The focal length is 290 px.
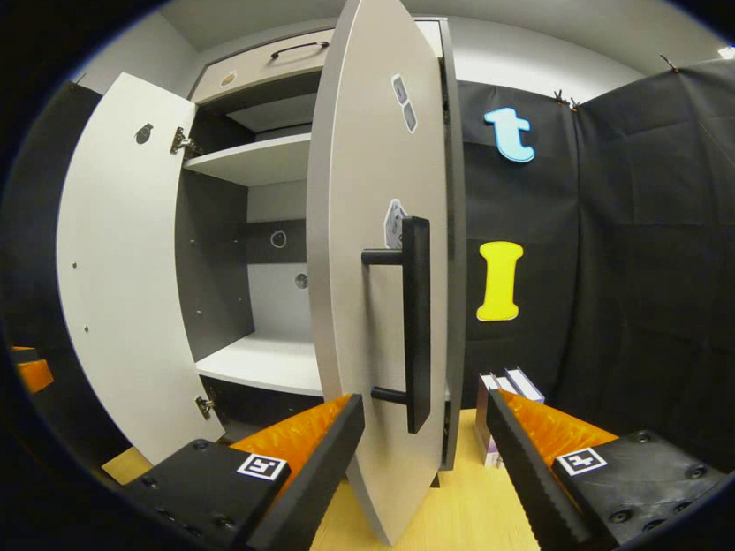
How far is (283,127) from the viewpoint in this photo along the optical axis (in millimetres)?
648

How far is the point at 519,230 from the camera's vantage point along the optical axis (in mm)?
881

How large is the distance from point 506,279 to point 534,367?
0.44m

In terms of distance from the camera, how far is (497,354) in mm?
956

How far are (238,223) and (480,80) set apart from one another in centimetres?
114.4

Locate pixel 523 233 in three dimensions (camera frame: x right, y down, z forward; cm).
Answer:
(54.7, -17.0, 88.0)

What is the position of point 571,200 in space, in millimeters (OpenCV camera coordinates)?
(749, -326, 820)

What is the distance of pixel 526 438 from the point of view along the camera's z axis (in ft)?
0.26

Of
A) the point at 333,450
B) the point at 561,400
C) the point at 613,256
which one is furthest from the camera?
the point at 561,400

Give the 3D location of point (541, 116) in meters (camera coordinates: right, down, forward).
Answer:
(0.660, -0.732, 0.803)

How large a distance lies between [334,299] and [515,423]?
110 mm

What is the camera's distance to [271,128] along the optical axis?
644 mm

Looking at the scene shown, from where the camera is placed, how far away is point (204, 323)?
1.783 feet

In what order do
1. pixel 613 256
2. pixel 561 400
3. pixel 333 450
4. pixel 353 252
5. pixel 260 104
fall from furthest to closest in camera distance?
pixel 561 400 > pixel 613 256 > pixel 260 104 > pixel 353 252 > pixel 333 450

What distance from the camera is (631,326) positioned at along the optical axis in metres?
0.59

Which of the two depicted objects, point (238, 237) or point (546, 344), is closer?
point (238, 237)

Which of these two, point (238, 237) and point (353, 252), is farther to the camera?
point (238, 237)

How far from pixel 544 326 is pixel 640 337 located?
0.39m

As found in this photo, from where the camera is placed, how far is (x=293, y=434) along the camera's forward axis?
10.2 cm

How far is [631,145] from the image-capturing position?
516mm

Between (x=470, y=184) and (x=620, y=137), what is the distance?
615 mm

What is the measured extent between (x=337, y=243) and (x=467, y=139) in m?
0.98

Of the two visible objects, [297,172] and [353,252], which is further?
[297,172]
